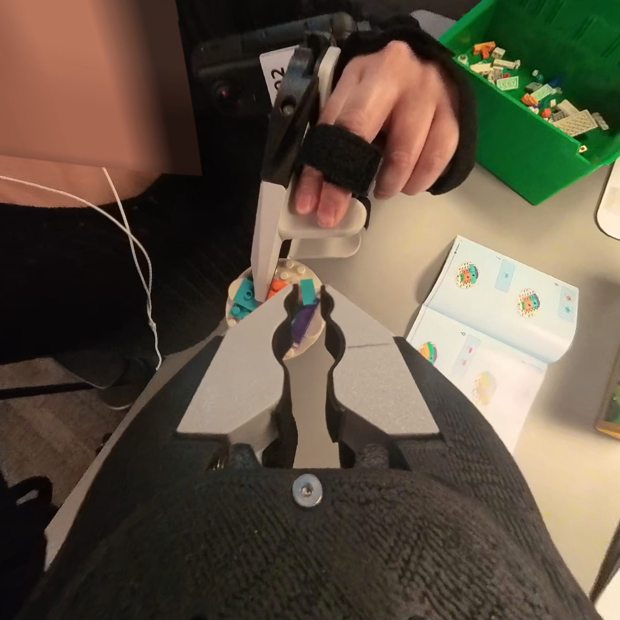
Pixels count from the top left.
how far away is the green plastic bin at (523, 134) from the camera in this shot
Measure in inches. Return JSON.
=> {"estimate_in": 12.5}
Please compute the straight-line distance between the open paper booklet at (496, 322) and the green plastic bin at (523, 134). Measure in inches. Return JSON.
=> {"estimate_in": 9.1}
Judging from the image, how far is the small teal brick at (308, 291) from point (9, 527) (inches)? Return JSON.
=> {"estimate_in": 12.1}
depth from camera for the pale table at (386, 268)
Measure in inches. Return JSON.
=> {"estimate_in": 14.9}
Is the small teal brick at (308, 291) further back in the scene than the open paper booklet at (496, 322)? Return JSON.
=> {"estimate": false}
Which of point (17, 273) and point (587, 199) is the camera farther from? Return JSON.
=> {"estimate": "point (587, 199)"}
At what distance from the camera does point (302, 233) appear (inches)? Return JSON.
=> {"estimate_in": 5.8}
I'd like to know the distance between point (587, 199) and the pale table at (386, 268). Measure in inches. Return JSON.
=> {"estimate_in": 12.0}
